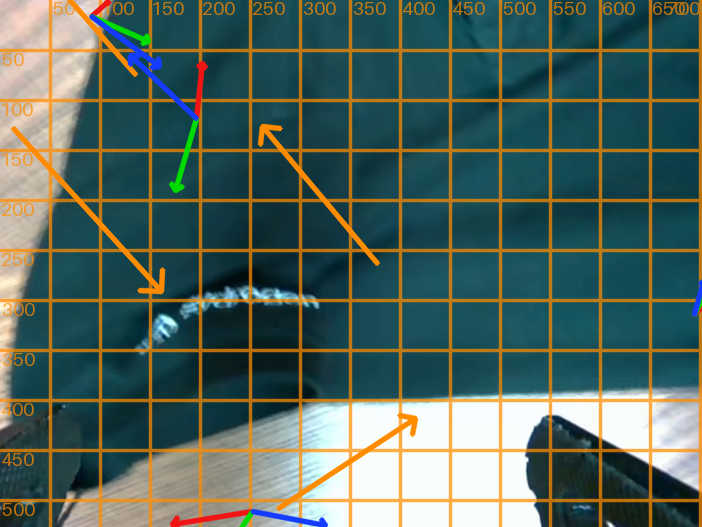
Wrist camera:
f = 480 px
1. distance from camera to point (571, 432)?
roughly 86 millimeters
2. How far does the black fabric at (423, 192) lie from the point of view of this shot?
roughly 208 millimeters
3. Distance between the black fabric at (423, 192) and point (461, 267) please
roughly 36 millimeters
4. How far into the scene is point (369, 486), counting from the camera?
roughly 215 millimeters
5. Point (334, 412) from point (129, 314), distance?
roughly 100 millimeters
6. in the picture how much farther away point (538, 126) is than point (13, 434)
roughly 138 millimeters
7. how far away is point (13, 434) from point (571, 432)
roughly 94 millimeters
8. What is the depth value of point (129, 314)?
roughly 197 millimeters
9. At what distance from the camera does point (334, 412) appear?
roughly 212 millimeters
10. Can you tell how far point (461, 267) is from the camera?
roughly 211 millimeters
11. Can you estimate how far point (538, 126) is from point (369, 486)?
roughly 175 millimeters
